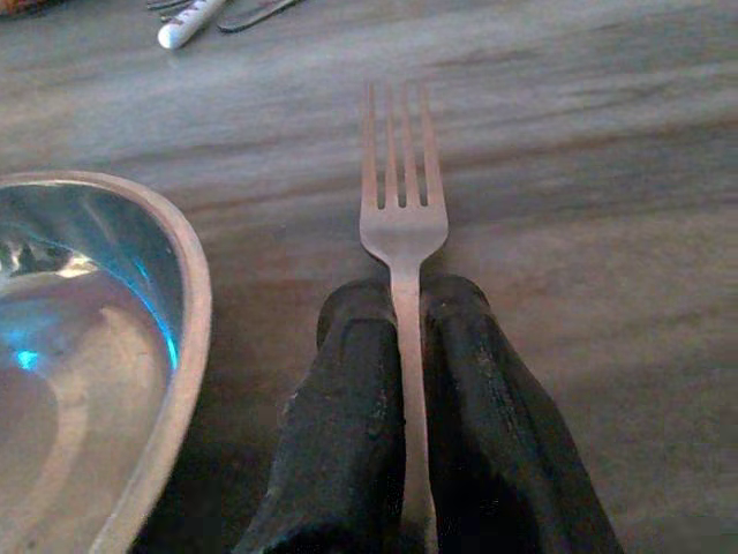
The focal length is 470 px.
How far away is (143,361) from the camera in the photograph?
11.3 cm

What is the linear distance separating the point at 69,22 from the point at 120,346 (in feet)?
1.02

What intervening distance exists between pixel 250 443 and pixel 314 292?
40mm

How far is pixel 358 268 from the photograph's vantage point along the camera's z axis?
125 mm

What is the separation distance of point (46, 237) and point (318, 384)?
105mm

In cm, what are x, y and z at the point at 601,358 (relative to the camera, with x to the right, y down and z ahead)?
(5.0, 1.9, 9.8)

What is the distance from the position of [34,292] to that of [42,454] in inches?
1.84

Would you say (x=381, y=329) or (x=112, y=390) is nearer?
(x=381, y=329)

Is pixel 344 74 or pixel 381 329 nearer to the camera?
pixel 381 329

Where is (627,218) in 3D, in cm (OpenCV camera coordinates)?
(7.0, -1.4, 12.4)

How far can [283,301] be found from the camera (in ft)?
0.39

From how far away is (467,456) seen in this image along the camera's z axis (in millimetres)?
60

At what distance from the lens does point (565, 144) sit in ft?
0.49

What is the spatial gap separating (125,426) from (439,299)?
76mm

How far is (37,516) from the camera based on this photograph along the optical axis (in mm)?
94

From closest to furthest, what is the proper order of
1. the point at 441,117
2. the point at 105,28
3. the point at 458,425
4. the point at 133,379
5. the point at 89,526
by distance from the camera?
the point at 458,425 → the point at 89,526 → the point at 133,379 → the point at 441,117 → the point at 105,28

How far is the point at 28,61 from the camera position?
27.6 cm

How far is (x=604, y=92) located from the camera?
16.6cm

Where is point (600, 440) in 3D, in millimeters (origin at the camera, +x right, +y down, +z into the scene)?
(44, 32, 86)

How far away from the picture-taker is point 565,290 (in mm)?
111

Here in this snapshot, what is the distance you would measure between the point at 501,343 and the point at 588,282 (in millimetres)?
50

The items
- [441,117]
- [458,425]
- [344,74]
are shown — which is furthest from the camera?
[344,74]

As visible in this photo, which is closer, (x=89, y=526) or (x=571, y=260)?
(x=89, y=526)
